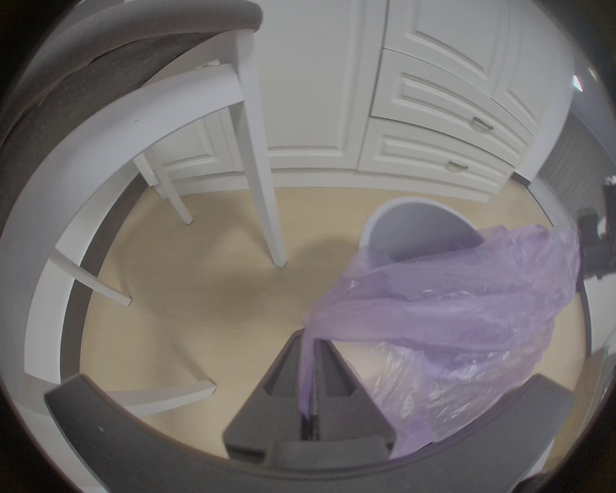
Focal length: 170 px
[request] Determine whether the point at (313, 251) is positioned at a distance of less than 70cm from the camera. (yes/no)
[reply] yes
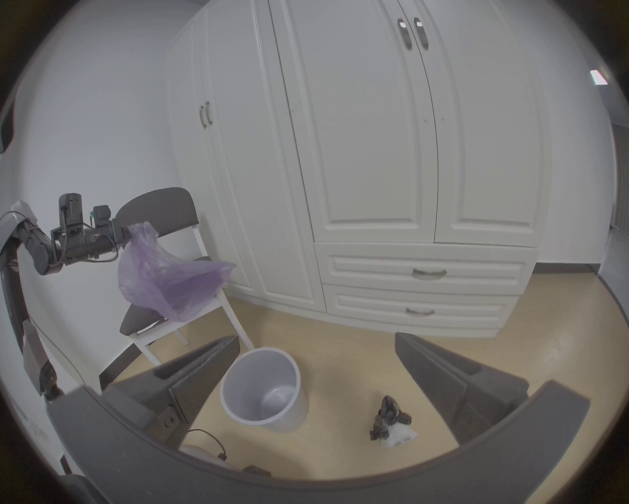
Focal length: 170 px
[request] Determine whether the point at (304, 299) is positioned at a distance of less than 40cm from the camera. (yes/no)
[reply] no
